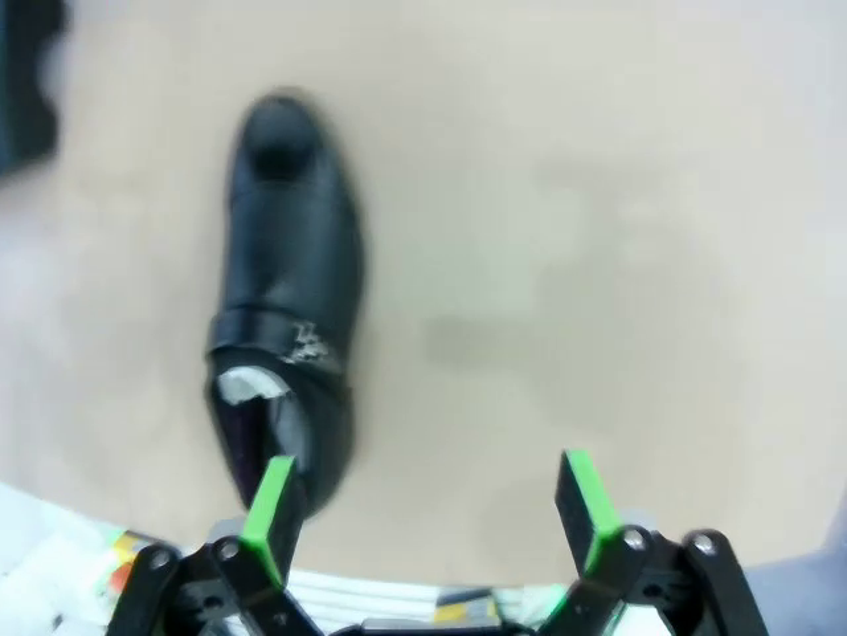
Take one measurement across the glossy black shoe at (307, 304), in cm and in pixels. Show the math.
Physical size ≈ 8.3 cm
Opposite edges: (222, 299), (356, 308)
Size in the image = √((356 - 222)² + (308 - 299)²) = 134 px
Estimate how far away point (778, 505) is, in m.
0.312
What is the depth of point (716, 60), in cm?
24.6
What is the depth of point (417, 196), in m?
0.300
